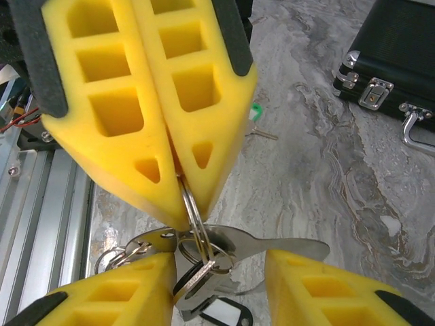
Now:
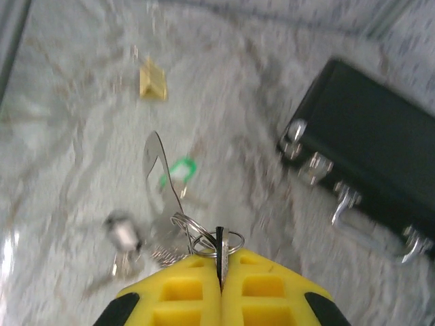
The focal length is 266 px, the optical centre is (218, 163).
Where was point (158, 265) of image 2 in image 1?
[242, 182]
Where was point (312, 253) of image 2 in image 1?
[386, 168]
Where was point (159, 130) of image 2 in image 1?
hidden
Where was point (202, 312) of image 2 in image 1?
on the gripper
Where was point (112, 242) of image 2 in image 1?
hidden
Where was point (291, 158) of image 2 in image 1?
[349, 88]
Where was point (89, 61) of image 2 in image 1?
hidden
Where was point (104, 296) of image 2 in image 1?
hidden
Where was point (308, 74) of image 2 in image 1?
[356, 26]
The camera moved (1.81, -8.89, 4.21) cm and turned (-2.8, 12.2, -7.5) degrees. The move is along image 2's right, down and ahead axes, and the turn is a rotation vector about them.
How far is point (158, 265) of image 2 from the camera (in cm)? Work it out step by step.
Same point in image 1: (242, 182)
Lens distortion: small
Corrected for the turn = (242, 182) rotated by (2.8, -12.2, 7.5) degrees = (183, 168)
Disparity in y = 168 - 265 = -97 px
Pixels from centre = 168 - 163 = 5 px
Depth = (focal length × move down - pixels from centre × move ahead) / disparity = (266 × (-8.89) - 5 × 4.21) / (-97) = (-2364.74 - 21.05) / (-97) = -2385.79 / (-97) = 24.6 cm
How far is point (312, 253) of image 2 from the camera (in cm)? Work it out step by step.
Same point in image 1: (386, 168)
Lens distortion: small
Corrected for the turn = (386, 168) rotated by (2.8, -12.2, 7.5) degrees = (314, 171)
Disparity in y = 171 - 253 = -82 px
Pixels from centre = 171 - 163 = 8 px
Depth = (focal length × move down - pixels from centre × move ahead) / disparity = (266 × (-8.89) - 8 × 4.21) / (-82) = (-2364.74 - 33.68) / (-82) = -2398.42 / (-82) = 29.2 cm
